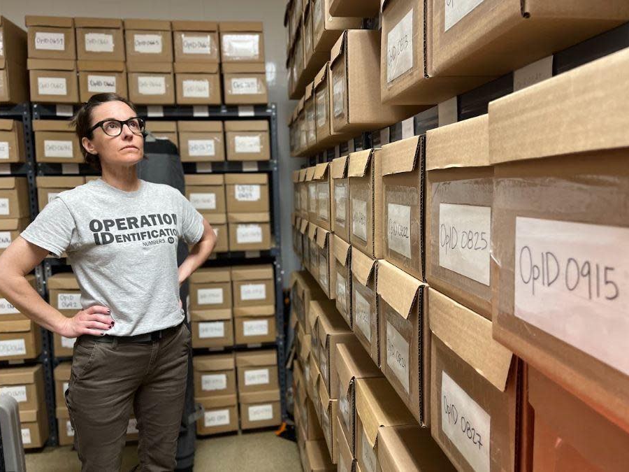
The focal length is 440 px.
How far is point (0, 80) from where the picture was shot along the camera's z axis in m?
2.17

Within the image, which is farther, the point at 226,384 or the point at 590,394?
the point at 226,384

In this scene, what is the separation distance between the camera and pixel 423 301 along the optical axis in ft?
2.14

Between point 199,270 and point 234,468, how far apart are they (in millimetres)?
1032

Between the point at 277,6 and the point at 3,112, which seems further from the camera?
the point at 277,6

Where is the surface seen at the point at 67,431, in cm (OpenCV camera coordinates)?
(-134, 105, 238)

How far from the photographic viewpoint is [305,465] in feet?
6.50

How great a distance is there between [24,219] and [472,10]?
248 centimetres

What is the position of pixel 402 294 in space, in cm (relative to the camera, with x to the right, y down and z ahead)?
(14, 10, 71)

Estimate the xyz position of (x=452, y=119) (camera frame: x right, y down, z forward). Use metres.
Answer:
(0.26, -0.22, 0.81)

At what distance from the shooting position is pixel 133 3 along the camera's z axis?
263 centimetres

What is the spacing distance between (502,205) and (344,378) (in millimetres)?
871

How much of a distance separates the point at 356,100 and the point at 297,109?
3.79 ft

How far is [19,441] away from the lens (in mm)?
1194

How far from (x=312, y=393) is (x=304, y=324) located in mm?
327

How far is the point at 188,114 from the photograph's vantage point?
2381 mm

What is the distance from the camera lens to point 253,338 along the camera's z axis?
248 centimetres

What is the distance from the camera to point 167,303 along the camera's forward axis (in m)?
1.45

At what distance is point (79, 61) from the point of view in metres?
2.23

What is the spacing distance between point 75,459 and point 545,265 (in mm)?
2686

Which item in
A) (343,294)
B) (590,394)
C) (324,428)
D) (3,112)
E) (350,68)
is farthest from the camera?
(3,112)

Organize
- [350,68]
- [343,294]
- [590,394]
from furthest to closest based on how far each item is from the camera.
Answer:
1. [343,294]
2. [350,68]
3. [590,394]

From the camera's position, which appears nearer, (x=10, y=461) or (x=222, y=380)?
(x=10, y=461)
